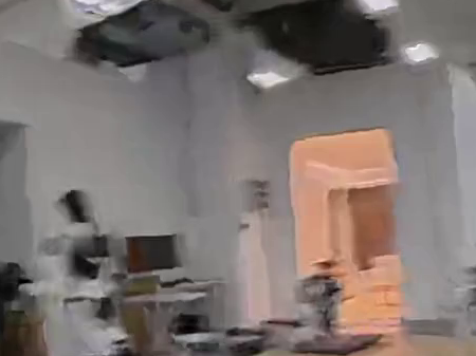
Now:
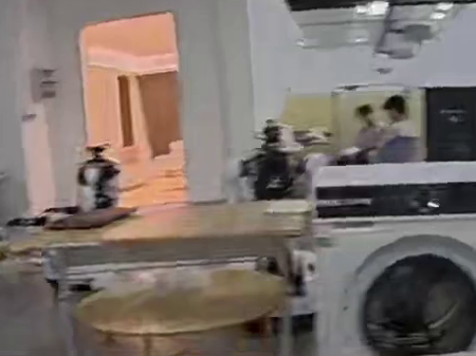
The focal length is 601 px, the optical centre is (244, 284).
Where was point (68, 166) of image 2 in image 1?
[286, 278]
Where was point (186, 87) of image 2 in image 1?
[397, 203]
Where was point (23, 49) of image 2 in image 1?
[238, 159]
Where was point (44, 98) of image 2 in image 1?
[259, 209]
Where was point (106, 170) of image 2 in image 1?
[328, 288]
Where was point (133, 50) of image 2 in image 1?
[345, 164]
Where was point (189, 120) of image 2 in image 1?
[402, 238]
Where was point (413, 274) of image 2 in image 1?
out of view
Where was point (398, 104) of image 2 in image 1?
out of view
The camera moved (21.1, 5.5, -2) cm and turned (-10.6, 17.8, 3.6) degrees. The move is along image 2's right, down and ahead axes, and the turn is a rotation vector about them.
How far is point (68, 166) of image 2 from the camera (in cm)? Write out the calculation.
In image 1: (286, 278)
Lens distortion: too large to triangulate
Depth by eye ≈ 653.7 cm
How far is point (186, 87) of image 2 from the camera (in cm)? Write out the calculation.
In image 1: (397, 203)
Lens distortion: too large to triangulate
Depth by eye ≈ 631.0 cm
